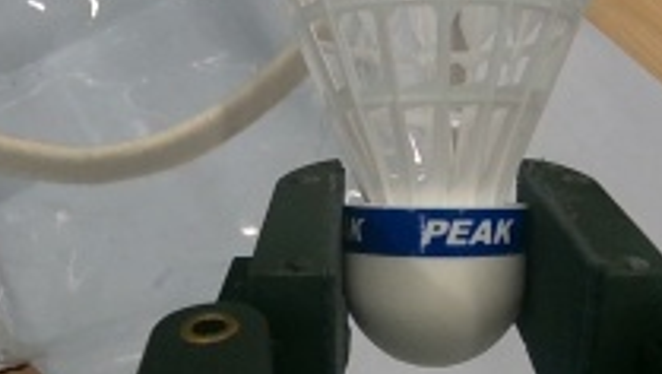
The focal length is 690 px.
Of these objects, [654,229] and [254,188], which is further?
[254,188]

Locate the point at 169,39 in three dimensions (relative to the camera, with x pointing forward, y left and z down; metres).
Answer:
(0.419, 0.094, -0.086)

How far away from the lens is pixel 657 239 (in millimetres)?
320

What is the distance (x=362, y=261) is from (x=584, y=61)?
0.324 metres

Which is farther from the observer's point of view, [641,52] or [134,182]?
[641,52]

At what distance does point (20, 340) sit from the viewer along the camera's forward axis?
13.01 inches

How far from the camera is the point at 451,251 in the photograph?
92mm

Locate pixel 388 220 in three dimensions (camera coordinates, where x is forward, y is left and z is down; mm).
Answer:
(94, -8, 5)

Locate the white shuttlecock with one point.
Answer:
[438,93]

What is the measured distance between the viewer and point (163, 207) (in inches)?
14.17

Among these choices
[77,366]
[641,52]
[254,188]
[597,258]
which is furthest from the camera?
[641,52]

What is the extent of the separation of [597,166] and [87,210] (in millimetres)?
263

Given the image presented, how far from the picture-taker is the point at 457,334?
0.302 ft

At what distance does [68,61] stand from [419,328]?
0.376m

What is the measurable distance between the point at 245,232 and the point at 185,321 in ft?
0.902

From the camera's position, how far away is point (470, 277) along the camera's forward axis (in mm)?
92

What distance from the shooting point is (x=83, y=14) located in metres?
0.432

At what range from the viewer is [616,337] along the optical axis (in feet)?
0.243
